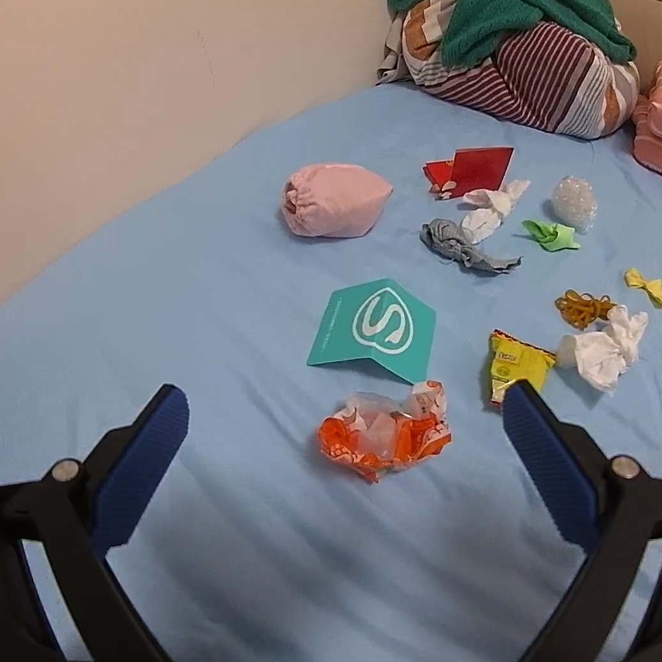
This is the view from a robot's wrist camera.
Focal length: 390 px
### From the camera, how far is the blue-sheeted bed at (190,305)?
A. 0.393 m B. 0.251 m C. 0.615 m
A

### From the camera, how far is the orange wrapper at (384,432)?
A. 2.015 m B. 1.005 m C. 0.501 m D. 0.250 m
D

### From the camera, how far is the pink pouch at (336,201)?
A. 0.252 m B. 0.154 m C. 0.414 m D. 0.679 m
C

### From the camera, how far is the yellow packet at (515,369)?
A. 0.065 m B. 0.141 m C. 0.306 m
C

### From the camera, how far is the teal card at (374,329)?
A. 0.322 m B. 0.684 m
A

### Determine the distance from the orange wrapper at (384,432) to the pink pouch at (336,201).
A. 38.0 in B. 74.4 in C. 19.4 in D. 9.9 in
D

